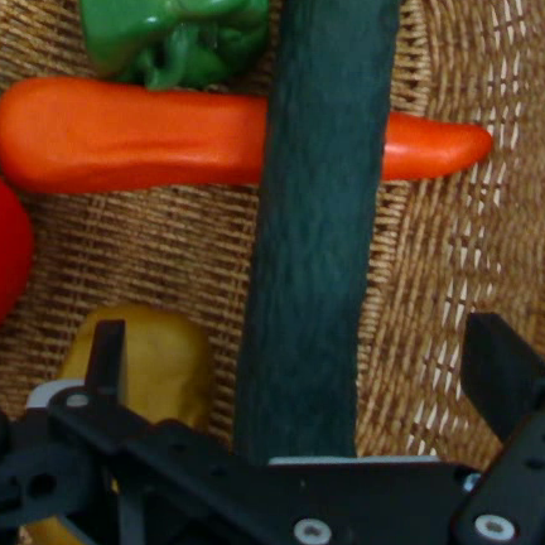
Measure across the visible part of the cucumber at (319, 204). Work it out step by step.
Physical size ≈ 3.4 cm
Edges: (261, 198), (375, 210)
Size in pixels = √((375 − 261)² + (210 − 198)²) = 115 px
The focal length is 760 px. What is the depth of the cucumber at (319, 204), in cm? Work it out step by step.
Distance from the camera = focal length × physical size ÷ size in pixels = 760 × 3.4 ÷ 115 = 22.5 cm
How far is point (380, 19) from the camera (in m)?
0.239
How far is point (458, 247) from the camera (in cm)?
27.6
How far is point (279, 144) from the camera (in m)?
0.236
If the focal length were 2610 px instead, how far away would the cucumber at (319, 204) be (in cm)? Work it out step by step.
Distance from the camera = focal length × physical size ÷ size in pixels = 2610 × 3.4 ÷ 115 = 77.2 cm
